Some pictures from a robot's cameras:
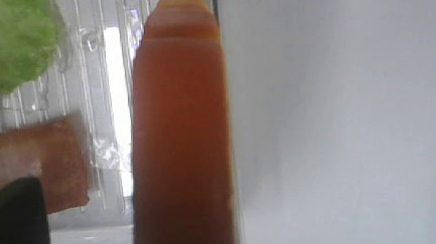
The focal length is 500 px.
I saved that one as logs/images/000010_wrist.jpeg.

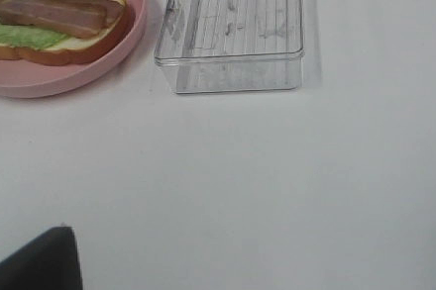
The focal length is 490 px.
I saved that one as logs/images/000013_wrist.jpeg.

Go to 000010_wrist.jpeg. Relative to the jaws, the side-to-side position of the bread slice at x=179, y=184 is 0.011 metres left.
